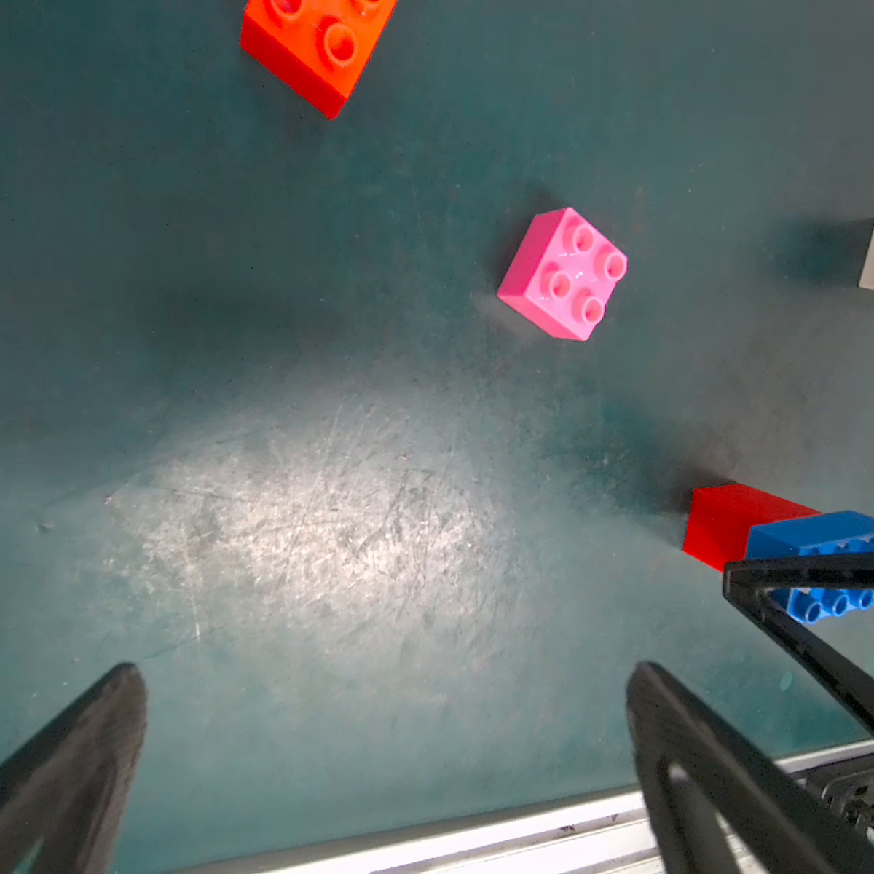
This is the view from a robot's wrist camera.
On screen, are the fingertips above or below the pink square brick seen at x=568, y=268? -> Below
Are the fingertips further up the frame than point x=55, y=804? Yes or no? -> Yes
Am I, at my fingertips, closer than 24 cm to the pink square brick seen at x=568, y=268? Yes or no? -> Yes
